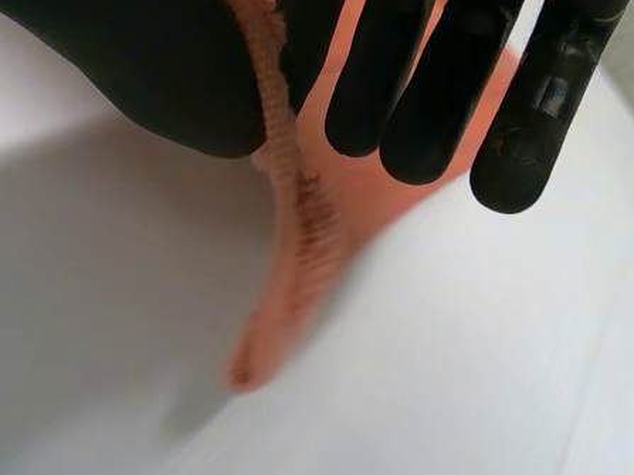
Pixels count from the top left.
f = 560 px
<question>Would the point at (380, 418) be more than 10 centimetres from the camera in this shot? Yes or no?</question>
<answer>yes</answer>
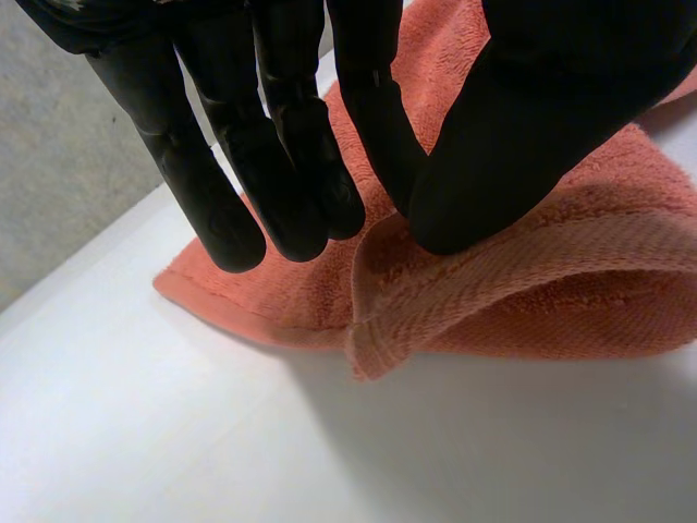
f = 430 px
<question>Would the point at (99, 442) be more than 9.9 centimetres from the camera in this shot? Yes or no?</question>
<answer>yes</answer>
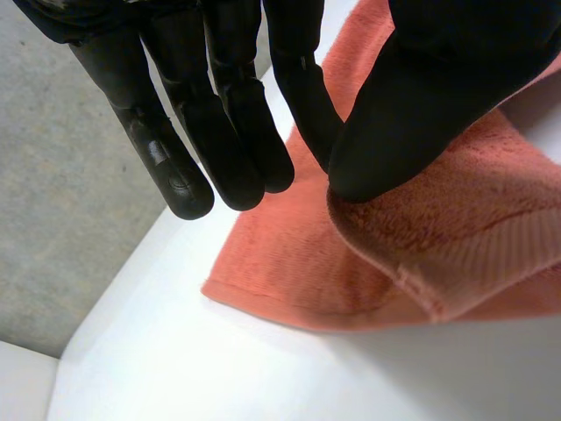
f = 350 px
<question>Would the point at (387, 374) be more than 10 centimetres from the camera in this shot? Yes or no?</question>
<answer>yes</answer>
